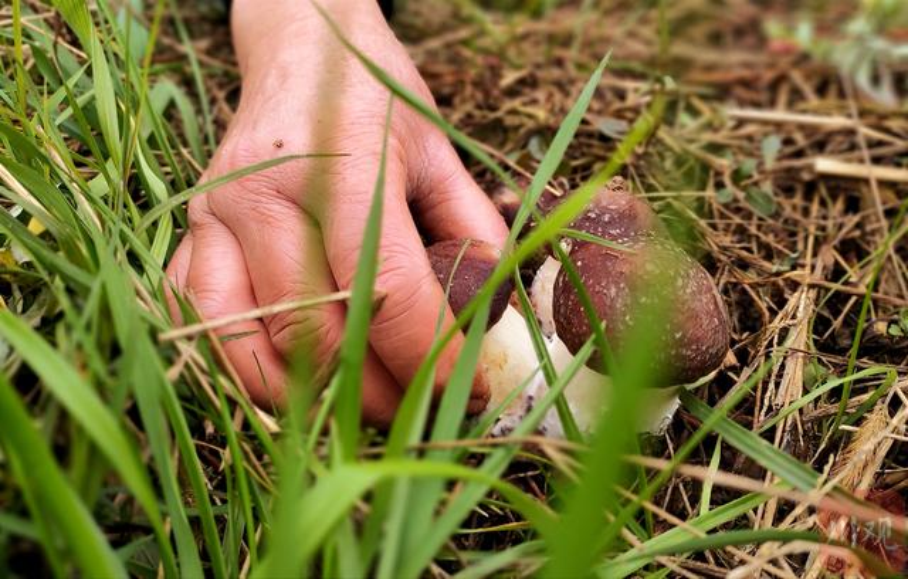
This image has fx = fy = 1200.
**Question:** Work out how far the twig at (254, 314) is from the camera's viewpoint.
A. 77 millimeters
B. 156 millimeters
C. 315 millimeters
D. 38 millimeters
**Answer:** C.

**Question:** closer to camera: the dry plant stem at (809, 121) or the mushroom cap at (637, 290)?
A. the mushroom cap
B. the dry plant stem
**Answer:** A.

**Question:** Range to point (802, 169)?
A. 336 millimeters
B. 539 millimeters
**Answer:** B.

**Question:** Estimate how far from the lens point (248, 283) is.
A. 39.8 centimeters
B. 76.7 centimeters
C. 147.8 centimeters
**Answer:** A.

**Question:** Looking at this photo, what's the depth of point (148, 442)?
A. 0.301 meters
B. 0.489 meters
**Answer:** A.

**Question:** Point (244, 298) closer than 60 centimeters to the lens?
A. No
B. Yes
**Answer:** B.

